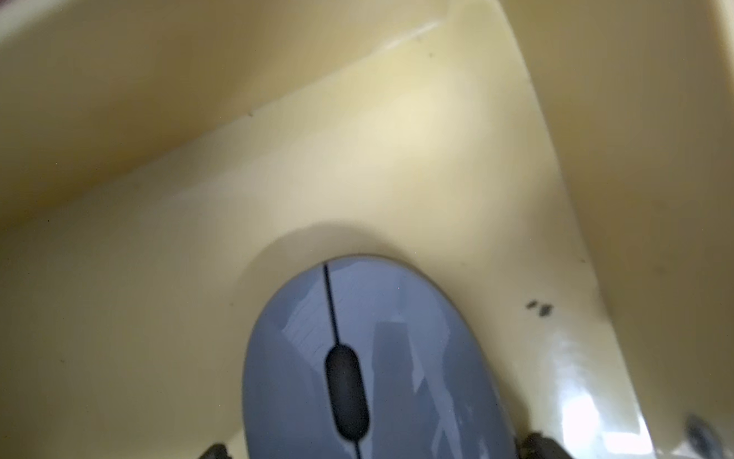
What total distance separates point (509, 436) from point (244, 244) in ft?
0.285

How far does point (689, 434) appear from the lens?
7.8cm

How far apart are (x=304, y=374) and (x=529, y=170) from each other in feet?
0.245

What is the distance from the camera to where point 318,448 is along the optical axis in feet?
0.277

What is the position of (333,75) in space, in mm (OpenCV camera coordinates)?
(-9, -39, 105)

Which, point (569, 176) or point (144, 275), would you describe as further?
point (144, 275)

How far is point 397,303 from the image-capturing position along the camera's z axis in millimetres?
88

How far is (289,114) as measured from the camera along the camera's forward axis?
0.356 feet

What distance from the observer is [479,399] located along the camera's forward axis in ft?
0.275

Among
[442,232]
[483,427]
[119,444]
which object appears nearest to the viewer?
[483,427]

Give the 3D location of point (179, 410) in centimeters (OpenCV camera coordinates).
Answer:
(-6.1, 5.5, 12.3)

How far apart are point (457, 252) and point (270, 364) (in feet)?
0.181

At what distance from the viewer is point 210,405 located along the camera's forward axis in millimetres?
121

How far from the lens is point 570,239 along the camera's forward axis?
0.096 m

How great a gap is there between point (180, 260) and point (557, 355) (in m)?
0.114

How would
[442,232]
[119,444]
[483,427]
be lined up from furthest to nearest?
[119,444] > [442,232] > [483,427]

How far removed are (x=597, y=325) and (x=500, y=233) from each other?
0.114 feet

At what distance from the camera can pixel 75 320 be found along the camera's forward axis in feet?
0.415

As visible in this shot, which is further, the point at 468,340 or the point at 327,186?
the point at 327,186

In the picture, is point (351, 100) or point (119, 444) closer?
point (351, 100)

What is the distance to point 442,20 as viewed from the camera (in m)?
0.098

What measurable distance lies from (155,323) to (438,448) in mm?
95

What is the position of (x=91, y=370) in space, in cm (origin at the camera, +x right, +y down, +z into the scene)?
(-9.0, 4.4, 12.7)
